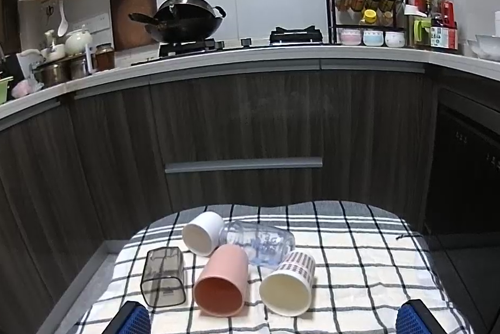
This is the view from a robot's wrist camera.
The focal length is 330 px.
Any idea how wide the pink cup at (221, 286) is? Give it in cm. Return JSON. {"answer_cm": 7.0}
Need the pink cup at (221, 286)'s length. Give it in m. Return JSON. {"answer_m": 0.117}
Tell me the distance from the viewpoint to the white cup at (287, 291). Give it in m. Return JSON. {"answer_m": 0.453}
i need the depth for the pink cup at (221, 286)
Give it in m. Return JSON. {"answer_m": 0.471}
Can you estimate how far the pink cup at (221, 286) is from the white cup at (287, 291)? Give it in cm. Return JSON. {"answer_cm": 9.7}
